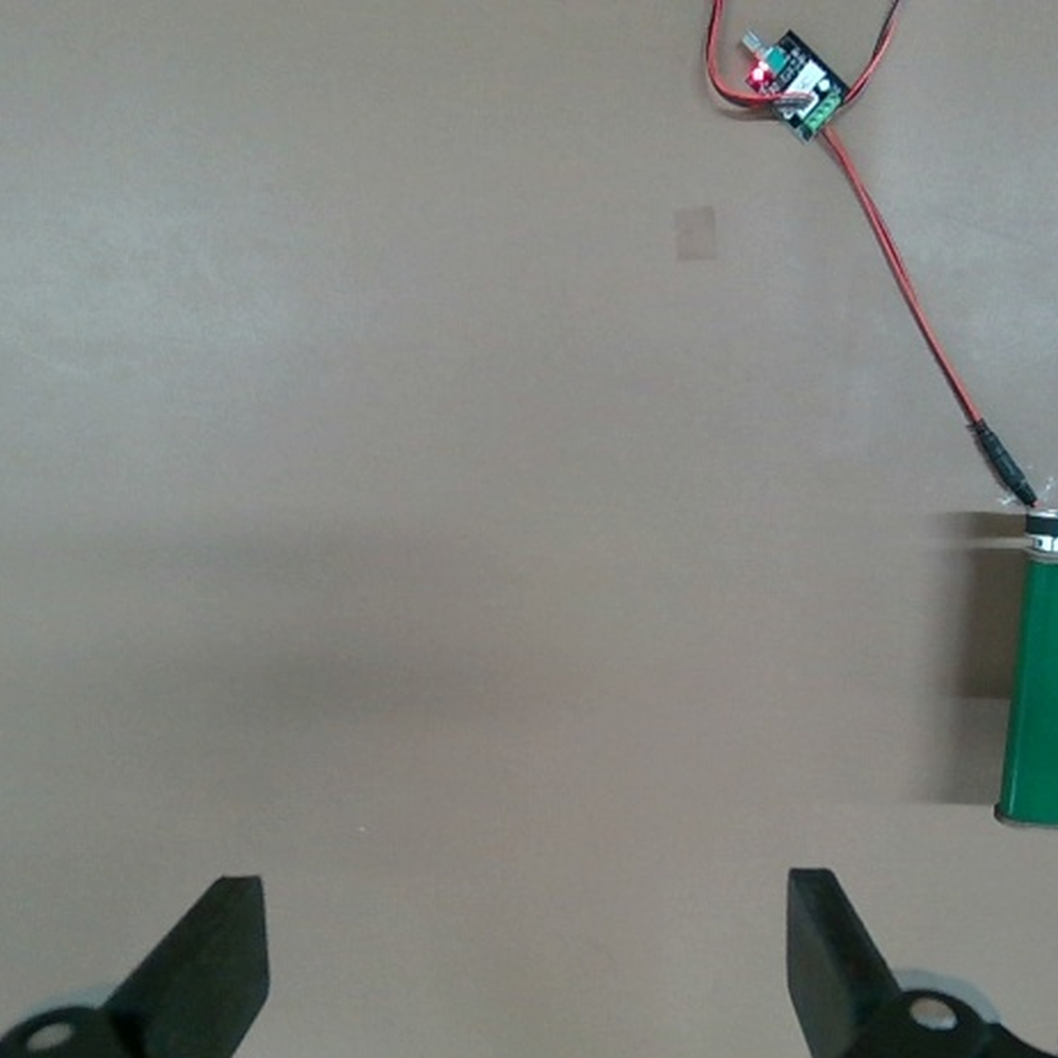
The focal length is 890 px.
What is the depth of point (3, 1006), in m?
0.637
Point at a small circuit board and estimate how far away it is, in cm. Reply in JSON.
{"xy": [787, 67], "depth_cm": 48.9}
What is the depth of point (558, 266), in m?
0.523
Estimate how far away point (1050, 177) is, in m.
0.497
